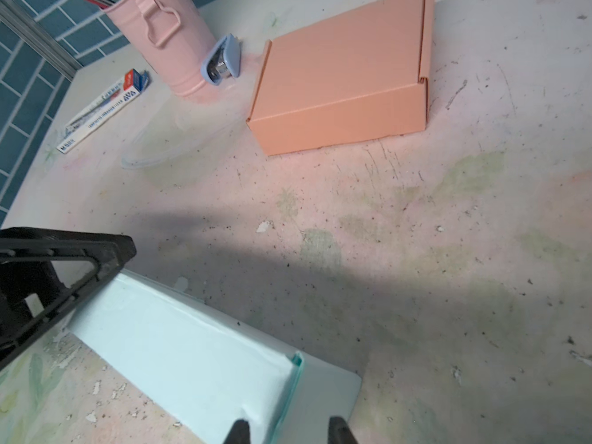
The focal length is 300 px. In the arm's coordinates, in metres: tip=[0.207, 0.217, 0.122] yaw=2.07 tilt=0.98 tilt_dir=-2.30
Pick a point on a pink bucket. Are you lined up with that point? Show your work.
Pink bucket: at (157, 17)
Spot straight below the gripper: (364, 421)
Offset right in the image ≈ -0.168 m
Offset up in the image ≈ 0.389 m
Image right, in the arm's axes = (cos(yaw), sin(yaw)) = (cos(2.07), sin(2.07)) = (-0.479, 0.878)
Image up, in the arm's axes = (-sin(yaw), cos(yaw)) = (-0.878, -0.479)
Move = offset right * image right + offset up * image up = -0.168 * (-0.479, 0.878) + 0.389 * (-0.878, -0.479) = (-0.261, -0.334) m
Target = tip + move = (0.207, 0.217) + (-0.261, -0.334) = (-0.054, -0.117) m
Length of the move = sqrt((-0.261)^2 + (-0.334)^2) = 0.424 m
Lined up (within 0.02 m)? 0.424 >= 0.02, so no
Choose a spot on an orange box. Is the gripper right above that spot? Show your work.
Orange box: at (346, 70)
Spot straight below the gripper: (364, 421)
Offset right in the image ≈ 0.025 m (measured in the arm's xy plane; from this camera angle, the point appears left of the landing spot)
Offset up in the image ≈ 0.239 m
Image right, in the arm's axes = (cos(yaw), sin(yaw)) = (cos(2.07), sin(2.07)) = (-0.479, 0.878)
Image up, in the arm's axes = (-sin(yaw), cos(yaw)) = (-0.878, -0.479)
Move = offset right * image right + offset up * image up = 0.025 * (-0.479, 0.878) + 0.239 * (-0.878, -0.479) = (-0.222, -0.093) m
Target = tip + move = (0.207, 0.217) + (-0.222, -0.093) = (-0.015, 0.124) m
Length of the move = sqrt((-0.222)^2 + (-0.093)^2) = 0.241 m
Lined up (within 0.02 m)? 0.241 >= 0.02, so no
